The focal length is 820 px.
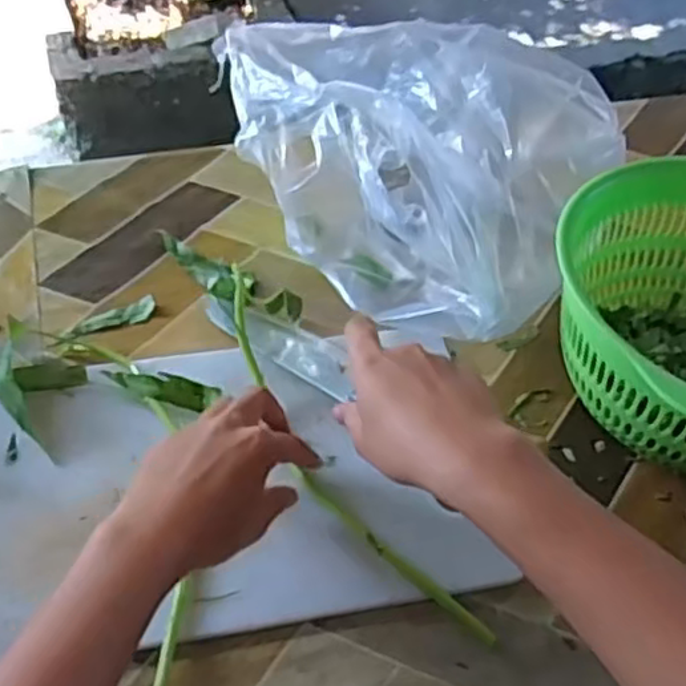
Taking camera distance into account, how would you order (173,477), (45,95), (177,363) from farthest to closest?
(45,95)
(177,363)
(173,477)

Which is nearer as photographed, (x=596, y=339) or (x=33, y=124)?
(x=596, y=339)

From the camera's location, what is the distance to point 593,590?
1.121 ft

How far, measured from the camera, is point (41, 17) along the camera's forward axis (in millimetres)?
2305

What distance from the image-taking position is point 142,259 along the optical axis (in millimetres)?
641

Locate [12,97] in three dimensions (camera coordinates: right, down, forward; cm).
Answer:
(-96.7, -71.7, 236.9)

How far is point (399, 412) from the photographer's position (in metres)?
0.411

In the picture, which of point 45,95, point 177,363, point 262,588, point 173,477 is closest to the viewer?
point 173,477

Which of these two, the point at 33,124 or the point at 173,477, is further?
the point at 33,124

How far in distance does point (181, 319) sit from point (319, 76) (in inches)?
8.22

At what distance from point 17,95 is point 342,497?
7.377ft

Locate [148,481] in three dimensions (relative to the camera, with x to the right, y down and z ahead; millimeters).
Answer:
(-95, 68, 396)

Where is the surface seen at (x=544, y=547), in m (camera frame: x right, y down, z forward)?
(0.086, 0.088, 0.355)

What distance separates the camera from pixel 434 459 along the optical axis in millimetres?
393

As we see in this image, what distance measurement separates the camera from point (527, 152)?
2.017 ft

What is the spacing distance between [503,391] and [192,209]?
0.974 ft

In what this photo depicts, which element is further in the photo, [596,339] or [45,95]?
[45,95]

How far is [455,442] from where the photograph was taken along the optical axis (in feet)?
1.285

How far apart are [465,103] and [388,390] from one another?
24.2 centimetres

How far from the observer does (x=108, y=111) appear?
2141mm

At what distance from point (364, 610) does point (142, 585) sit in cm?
14.9

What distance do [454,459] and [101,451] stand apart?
0.236m

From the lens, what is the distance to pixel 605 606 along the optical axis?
0.339m
